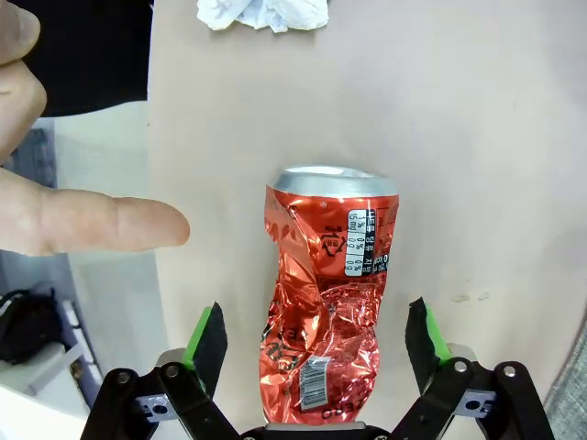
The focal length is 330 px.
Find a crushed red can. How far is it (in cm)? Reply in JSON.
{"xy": [325, 302], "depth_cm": 11.7}
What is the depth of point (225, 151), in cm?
15.5
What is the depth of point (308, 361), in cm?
12.9
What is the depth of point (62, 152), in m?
1.19
